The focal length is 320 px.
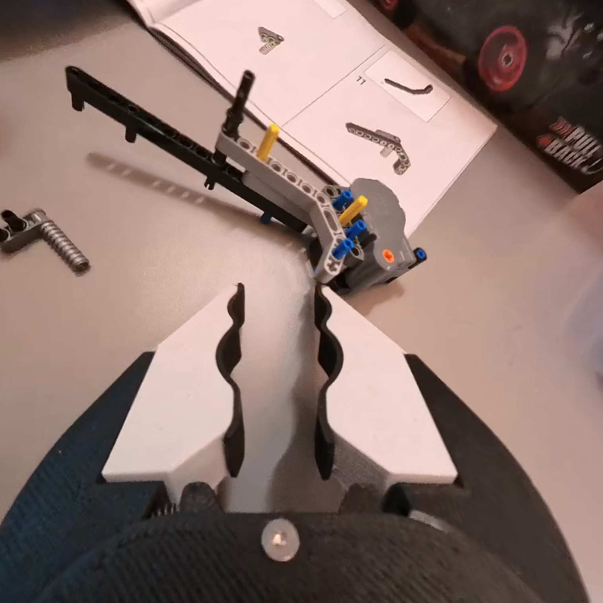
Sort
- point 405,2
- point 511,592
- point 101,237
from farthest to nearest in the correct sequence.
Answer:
point 405,2
point 101,237
point 511,592

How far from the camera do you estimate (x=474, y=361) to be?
17.4 cm

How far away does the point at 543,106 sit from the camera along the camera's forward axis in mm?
222

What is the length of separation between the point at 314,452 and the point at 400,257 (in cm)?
9.5

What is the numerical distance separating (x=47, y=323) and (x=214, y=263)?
0.08 meters

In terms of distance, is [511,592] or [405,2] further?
[405,2]

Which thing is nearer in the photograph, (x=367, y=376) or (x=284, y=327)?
(x=367, y=376)

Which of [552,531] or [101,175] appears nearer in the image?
[552,531]

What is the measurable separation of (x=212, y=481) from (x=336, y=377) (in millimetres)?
39

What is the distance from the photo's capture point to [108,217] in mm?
150

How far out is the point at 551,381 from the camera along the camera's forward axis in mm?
182

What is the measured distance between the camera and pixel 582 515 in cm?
16.0

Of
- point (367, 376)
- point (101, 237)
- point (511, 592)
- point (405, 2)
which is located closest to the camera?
point (511, 592)

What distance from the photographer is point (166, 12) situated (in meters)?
0.19

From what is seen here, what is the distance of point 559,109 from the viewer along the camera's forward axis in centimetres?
21.7

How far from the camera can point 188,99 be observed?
185 millimetres

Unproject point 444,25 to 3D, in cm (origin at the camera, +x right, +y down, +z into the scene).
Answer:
(9.4, -18.3, 23.0)

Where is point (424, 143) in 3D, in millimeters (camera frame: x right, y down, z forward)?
(77, -100, 216)

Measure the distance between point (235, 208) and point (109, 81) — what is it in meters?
0.10

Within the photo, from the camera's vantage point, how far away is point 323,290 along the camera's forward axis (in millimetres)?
125

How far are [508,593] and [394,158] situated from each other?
0.21m

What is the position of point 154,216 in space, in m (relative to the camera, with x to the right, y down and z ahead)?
(-0.074, -0.042, 0.156)

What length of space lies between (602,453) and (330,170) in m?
0.21
